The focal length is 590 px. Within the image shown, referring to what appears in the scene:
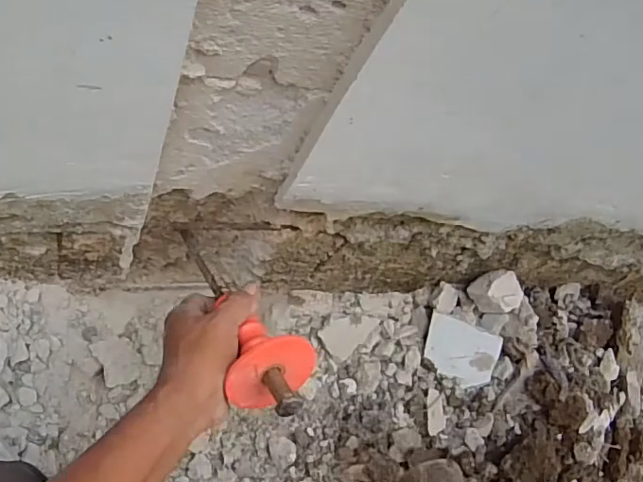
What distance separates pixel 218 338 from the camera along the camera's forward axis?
441mm

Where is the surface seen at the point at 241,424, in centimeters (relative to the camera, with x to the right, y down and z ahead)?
(-9.8, 23.2, 70.9)

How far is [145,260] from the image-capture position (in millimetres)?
666

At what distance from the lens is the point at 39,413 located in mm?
561

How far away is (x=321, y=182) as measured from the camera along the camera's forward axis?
472mm

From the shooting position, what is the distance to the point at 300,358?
1.515ft

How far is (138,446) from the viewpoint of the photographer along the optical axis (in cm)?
38.4

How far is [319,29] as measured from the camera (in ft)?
1.101

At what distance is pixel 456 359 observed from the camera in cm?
76.4

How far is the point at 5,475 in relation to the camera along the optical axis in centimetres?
38.9
